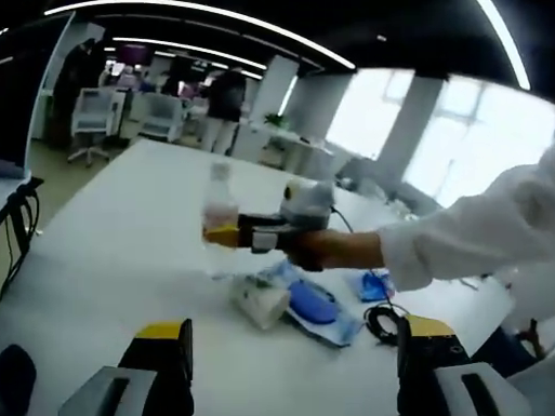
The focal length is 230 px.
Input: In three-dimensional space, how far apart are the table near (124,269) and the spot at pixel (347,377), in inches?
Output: about 15.8 in
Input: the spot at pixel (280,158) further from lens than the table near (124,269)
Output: yes
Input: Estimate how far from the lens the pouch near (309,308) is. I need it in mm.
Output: about 379 mm
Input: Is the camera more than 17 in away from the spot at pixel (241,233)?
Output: no
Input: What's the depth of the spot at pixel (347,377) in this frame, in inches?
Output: about 10.6 in
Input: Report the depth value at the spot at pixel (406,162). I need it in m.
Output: about 2.699 m
